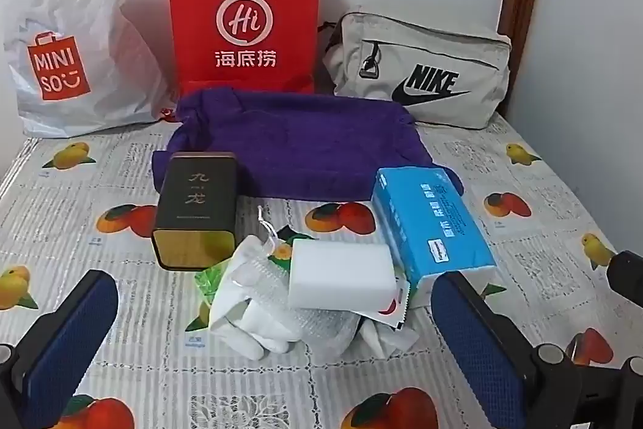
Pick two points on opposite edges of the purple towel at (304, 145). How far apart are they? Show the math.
True size ≈ 35.1 cm
Endpoints: (171, 137), (428, 154)
Apparent size = √((428 − 171)² + (154 − 137)²) = 258 px
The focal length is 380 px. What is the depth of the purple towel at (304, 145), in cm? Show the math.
Distance = focal length × true size / apparent size = 380 × 35.1 / 258 = 51.7 cm
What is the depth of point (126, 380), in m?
0.26
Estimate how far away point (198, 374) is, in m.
0.28
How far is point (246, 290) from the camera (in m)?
0.28
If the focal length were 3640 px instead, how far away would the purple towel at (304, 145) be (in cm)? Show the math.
Distance = focal length × true size / apparent size = 3640 × 35.1 / 258 = 495.2 cm
